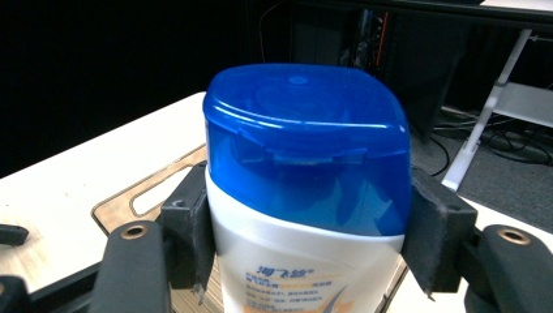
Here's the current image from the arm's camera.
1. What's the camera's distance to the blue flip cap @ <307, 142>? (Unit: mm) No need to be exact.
59 mm
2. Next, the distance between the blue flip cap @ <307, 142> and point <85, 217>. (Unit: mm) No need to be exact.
408 mm
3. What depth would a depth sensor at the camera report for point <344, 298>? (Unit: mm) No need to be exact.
78 mm
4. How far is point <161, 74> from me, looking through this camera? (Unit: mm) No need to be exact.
1097 mm
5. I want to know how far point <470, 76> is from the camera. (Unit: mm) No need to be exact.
1669 mm
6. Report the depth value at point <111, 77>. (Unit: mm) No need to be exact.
958 mm
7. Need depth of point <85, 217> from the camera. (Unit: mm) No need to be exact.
367 mm
